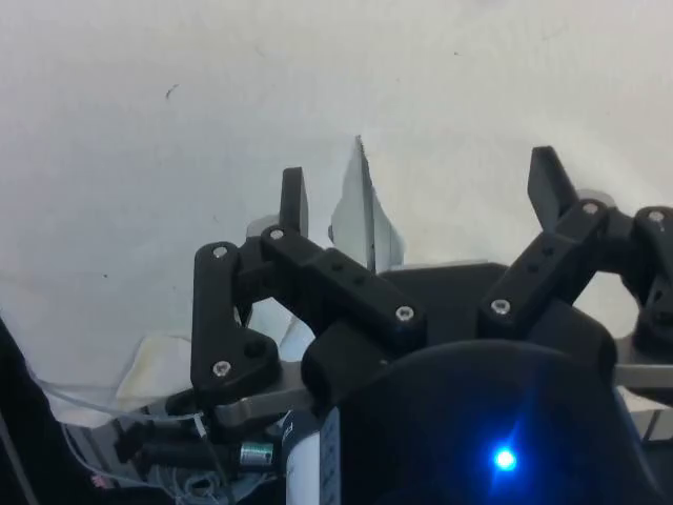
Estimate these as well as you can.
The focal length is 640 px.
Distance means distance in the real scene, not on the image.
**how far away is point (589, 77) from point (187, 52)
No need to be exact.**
32 cm.

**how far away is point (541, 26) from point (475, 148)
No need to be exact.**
11 cm.

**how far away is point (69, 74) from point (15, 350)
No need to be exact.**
34 cm.

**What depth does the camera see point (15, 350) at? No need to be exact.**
69 cm.

